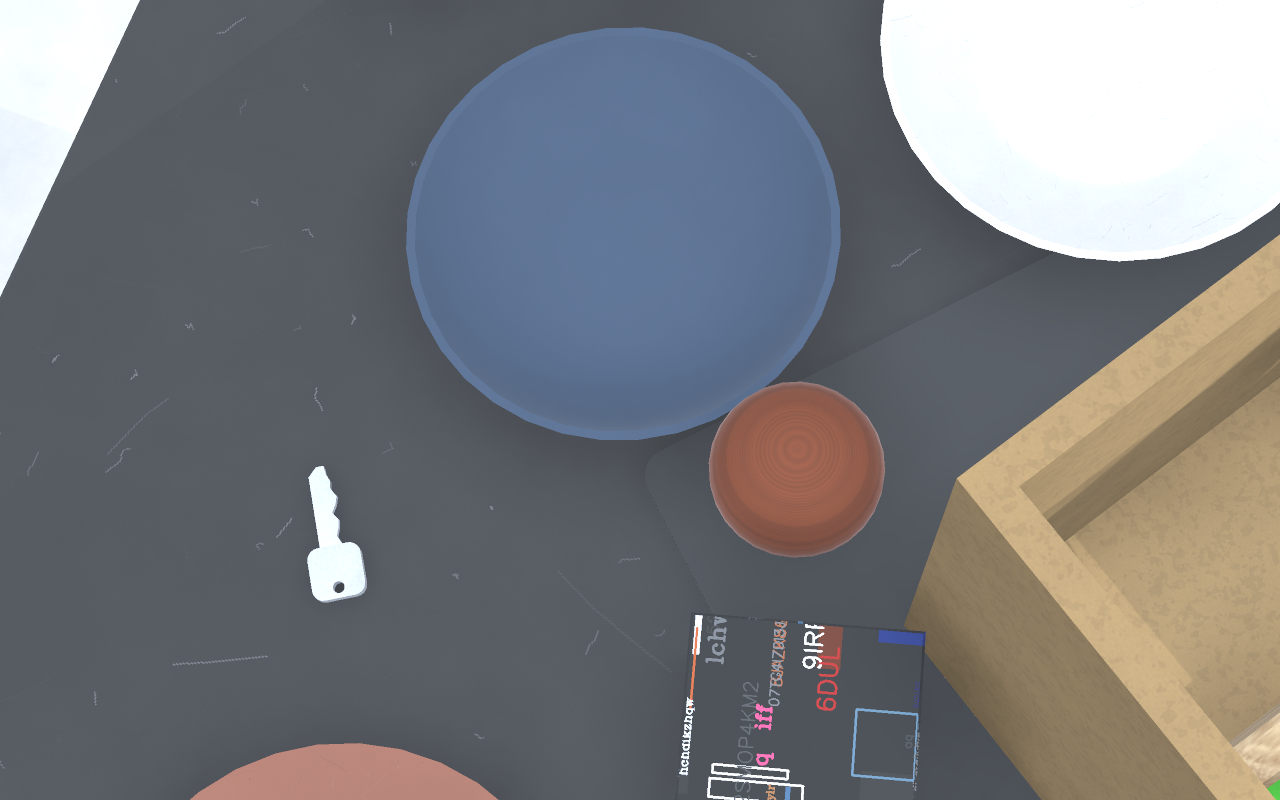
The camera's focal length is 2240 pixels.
[request] How far off is the ball @ column 796, row 469 from whoever took this picture? [centimeters] Round it.
[reply] 69
[request] What is the distance between the camera and the key @ column 332, row 551? [centimeters] Round it.
[reply] 75
[request] Please compute the straight-line distance between the key @ column 332, row 551 and the bowl @ column 623, row 233. [centimeters] Round it.
[reply] 15
[request] Roughly how far is the ball @ column 796, row 469 from the spot at pixel column 778, row 91 in the actual scene? [centimeters] Round it.
[reply] 14
[request] Along the viewing direction, how far away is the spot at pixel column 915, row 552? [centimeters] Round it.
[reply] 74
